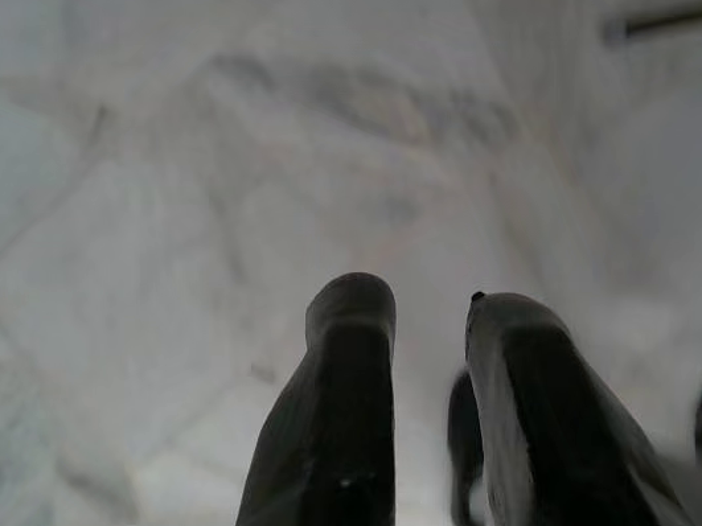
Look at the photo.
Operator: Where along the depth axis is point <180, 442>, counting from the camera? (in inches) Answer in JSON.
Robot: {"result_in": 26}
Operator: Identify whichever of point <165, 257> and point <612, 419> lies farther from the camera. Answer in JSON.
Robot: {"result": "point <165, 257>"}
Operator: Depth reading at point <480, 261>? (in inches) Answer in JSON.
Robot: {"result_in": 25}
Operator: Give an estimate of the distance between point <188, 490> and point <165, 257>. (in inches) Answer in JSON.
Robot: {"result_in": 11}
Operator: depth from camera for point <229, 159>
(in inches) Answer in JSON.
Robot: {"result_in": 26}
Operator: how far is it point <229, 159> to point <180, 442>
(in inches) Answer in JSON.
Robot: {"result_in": 14}
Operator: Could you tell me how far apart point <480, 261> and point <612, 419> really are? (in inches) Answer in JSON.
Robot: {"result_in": 23}
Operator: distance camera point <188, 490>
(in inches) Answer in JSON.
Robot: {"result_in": 26}
